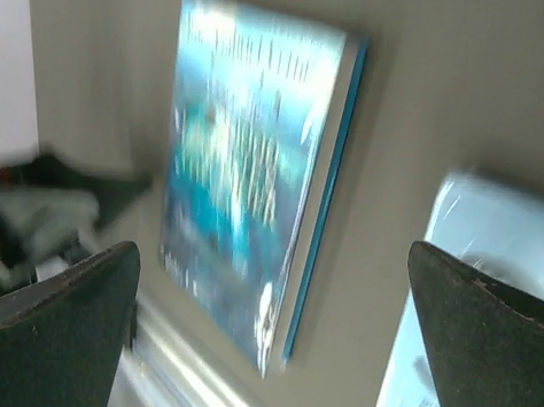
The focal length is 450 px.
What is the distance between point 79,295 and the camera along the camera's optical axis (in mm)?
106

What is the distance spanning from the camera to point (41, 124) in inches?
27.96

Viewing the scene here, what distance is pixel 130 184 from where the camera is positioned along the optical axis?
1.358ft

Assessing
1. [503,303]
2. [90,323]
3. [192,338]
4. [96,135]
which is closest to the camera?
[503,303]

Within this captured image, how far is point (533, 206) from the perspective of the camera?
0.164 metres

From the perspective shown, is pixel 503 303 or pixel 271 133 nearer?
pixel 503 303

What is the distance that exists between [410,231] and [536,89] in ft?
0.279

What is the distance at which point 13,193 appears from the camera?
12.76 inches

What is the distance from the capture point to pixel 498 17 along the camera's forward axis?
17.1 cm

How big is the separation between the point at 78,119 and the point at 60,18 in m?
0.131

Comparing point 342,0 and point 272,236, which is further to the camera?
point 272,236

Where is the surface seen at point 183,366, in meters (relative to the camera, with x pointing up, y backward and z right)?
(-0.158, -0.444, -0.086)

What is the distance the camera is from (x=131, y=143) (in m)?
0.459

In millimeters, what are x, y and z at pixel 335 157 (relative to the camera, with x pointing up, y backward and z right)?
(25, -240, 34)

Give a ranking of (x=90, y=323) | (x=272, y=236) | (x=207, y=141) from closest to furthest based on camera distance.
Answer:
(x=90, y=323), (x=272, y=236), (x=207, y=141)

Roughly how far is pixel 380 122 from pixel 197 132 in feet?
0.441

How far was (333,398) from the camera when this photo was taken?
0.931 feet

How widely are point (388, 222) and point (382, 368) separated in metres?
0.083

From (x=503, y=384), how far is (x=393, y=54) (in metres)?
0.163

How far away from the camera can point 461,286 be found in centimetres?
10.6

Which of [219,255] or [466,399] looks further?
[219,255]

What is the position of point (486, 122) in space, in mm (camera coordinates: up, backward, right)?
(34, -182, 89)

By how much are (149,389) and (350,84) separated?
17.27 inches
